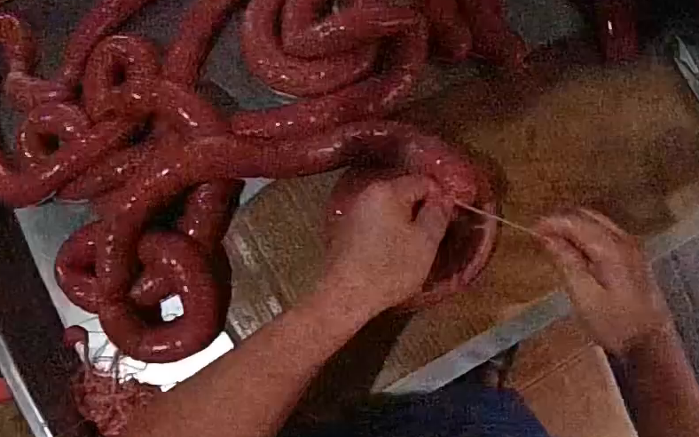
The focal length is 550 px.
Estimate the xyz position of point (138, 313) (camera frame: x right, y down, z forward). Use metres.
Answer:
(-0.213, 0.083, 0.512)

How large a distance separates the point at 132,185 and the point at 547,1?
0.47 metres

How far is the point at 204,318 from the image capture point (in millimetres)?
525

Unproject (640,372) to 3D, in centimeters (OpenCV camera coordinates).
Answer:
(21.1, 10.5, 34.4)

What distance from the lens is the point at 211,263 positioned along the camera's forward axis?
0.53 metres

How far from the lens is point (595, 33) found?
54.8 centimetres

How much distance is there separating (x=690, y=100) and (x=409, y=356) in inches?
17.35

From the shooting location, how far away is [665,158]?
528mm

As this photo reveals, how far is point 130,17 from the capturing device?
22.79 inches

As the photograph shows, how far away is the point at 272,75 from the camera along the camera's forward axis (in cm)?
54.7

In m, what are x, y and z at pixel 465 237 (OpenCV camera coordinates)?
(0.102, 0.016, 0.475)

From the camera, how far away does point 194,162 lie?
0.52 m

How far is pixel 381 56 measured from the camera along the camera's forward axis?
1.781 feet

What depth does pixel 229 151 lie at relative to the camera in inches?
20.85
